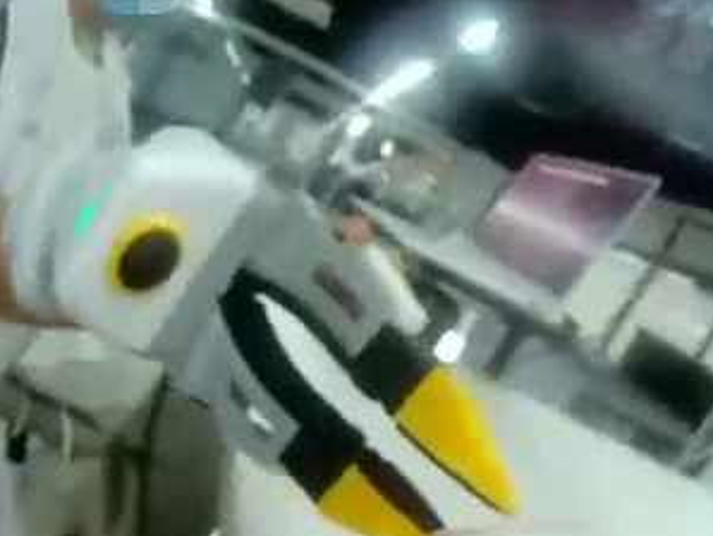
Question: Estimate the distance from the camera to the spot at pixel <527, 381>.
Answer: 237.4 centimeters

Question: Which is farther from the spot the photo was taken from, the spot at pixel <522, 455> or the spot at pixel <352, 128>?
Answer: The spot at pixel <352, 128>

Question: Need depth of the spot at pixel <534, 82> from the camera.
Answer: 82.5 centimeters

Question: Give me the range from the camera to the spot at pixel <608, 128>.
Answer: 71.7 centimeters

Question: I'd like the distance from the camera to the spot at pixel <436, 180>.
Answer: 469.2 centimeters

